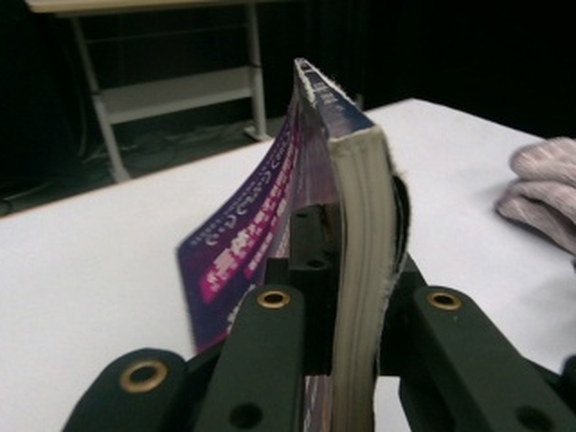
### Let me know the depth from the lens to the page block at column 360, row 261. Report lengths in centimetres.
6.4

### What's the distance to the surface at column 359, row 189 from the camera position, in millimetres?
60

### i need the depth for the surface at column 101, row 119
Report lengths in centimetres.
163.2

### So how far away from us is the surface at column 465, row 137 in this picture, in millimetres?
501

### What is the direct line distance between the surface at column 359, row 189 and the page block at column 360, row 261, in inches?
0.5

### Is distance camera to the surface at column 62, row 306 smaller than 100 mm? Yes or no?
no

